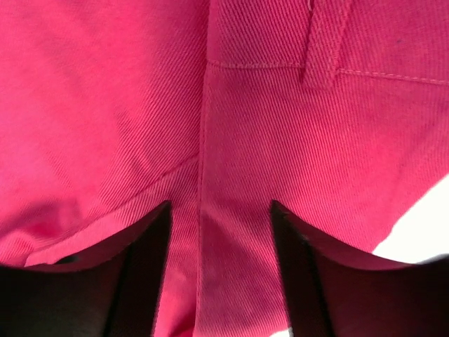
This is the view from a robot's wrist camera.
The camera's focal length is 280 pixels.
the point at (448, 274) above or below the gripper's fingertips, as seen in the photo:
below
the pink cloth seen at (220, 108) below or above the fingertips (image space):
above
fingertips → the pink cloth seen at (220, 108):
5.3 centimeters
